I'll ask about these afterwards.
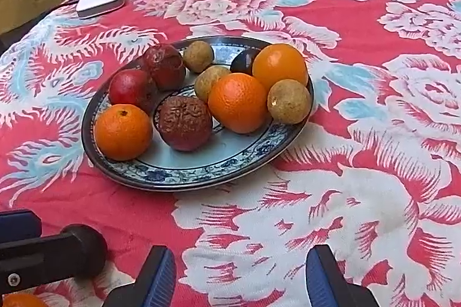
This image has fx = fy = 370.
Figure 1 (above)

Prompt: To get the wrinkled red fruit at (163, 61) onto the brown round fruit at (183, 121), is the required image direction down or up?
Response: down

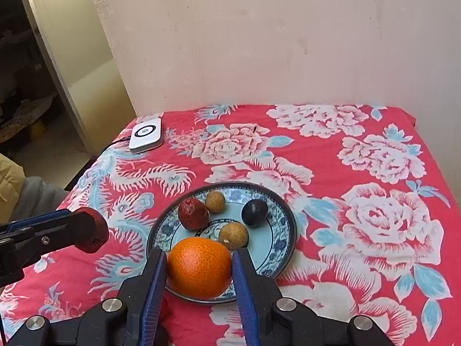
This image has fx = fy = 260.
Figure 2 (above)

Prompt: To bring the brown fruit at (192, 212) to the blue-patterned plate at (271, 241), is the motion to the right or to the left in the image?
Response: right

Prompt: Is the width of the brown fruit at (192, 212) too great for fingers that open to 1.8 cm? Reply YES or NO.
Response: YES

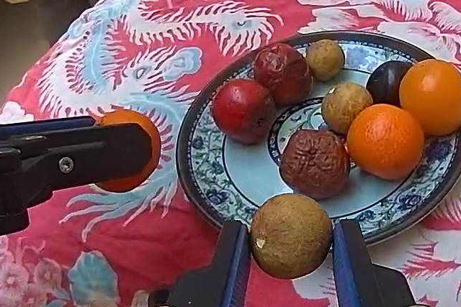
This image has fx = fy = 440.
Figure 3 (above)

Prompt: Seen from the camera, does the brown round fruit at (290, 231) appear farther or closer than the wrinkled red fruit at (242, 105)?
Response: closer

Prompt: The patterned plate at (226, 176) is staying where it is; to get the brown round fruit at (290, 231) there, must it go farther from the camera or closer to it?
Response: farther

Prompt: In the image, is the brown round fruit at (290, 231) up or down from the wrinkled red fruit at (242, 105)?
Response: down

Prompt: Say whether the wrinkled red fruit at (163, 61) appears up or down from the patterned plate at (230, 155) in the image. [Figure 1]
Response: up

